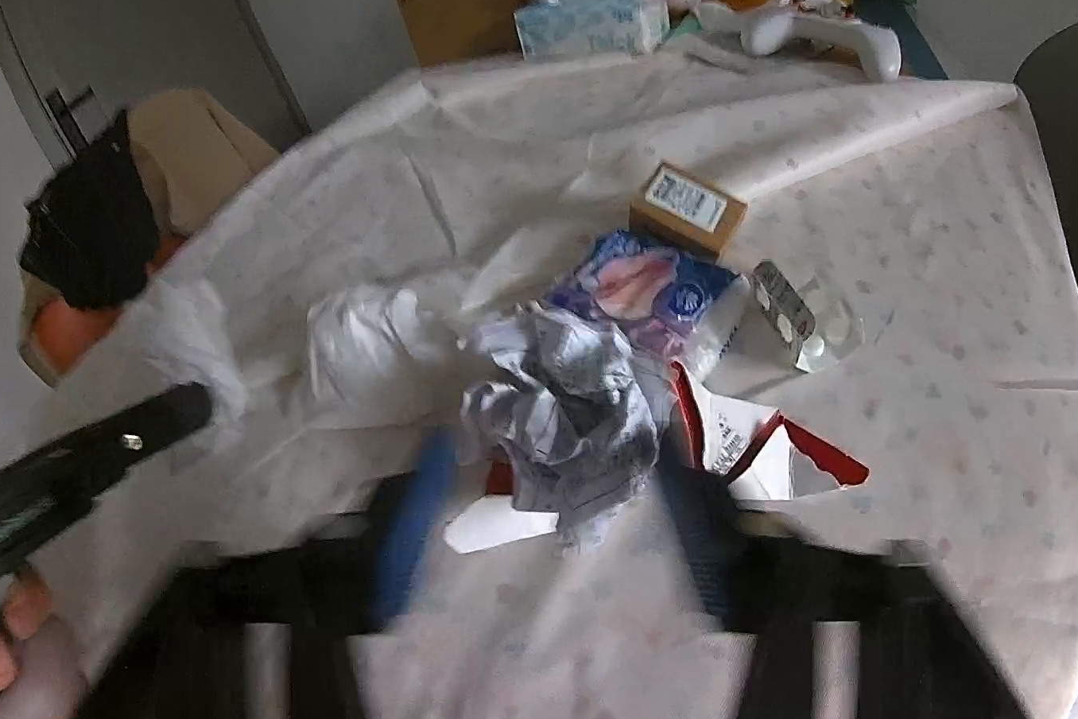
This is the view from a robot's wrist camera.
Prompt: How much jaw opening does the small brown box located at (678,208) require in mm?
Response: 45 millimeters.

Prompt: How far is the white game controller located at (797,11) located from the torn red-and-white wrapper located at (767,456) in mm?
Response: 408 millimeters.

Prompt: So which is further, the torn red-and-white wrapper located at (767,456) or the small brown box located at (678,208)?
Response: The small brown box.

